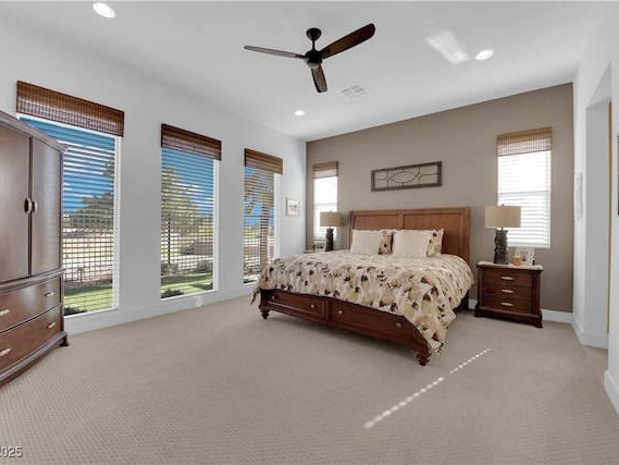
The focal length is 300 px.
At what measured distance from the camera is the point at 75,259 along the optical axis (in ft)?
10.4

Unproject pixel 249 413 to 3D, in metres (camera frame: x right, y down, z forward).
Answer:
(-0.36, 1.10, 1.82)

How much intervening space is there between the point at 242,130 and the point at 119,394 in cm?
399

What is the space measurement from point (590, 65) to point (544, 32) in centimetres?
53

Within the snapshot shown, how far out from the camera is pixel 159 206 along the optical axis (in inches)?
150

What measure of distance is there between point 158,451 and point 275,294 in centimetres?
218

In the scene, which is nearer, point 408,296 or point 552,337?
point 408,296

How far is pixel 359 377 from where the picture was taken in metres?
2.27

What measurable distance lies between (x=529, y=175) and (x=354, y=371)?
3.49 m

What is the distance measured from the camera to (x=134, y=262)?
11.7 ft

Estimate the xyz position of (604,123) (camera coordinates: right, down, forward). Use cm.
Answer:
(280, -103, 285)

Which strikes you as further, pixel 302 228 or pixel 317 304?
pixel 302 228

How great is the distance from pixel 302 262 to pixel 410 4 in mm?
2576

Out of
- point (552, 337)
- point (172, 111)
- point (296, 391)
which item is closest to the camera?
point (296, 391)

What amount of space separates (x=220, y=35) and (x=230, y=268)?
10.2ft

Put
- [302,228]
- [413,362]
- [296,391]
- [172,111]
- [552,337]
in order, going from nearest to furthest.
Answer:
[296,391], [413,362], [552,337], [172,111], [302,228]

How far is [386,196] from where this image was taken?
509cm

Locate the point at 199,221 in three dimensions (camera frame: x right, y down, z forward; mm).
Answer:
(-1598, -159, 4352)

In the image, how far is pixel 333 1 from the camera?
2.40 m

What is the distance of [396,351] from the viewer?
9.03 ft

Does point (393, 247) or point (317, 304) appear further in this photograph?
point (393, 247)

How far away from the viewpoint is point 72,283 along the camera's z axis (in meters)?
3.19

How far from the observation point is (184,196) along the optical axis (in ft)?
13.6
